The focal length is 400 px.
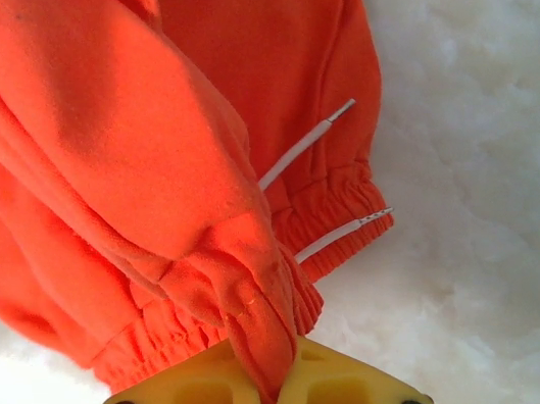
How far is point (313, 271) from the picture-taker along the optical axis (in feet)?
0.646

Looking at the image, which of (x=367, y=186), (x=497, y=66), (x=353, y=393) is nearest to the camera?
(x=353, y=393)

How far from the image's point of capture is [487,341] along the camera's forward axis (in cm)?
20.7

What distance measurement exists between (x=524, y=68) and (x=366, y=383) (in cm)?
23.8

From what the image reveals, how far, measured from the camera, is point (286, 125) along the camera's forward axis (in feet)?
0.695

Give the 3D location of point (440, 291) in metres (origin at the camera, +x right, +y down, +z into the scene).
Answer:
(0.090, 0.047, 0.213)

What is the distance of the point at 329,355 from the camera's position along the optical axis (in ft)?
0.262

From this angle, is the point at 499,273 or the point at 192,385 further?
the point at 499,273

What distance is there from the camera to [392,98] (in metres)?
0.236

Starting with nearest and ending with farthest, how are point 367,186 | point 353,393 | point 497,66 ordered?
point 353,393 → point 367,186 → point 497,66

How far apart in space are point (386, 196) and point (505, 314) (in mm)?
86

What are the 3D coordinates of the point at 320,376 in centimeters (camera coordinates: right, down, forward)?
(0.9, 3.1, 7.1)

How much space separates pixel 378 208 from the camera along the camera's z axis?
20.3cm

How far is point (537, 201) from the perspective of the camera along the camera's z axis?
22.0cm

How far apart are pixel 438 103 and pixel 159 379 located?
0.721ft

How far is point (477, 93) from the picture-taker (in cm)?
23.4

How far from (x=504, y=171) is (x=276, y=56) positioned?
141mm

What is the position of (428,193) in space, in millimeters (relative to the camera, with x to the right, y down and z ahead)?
(87, -5, 224)

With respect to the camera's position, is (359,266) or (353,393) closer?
(353,393)

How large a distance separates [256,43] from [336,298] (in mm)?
142

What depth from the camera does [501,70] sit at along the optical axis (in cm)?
23.6

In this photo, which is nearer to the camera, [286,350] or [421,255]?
[286,350]

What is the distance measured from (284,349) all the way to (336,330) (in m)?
0.147
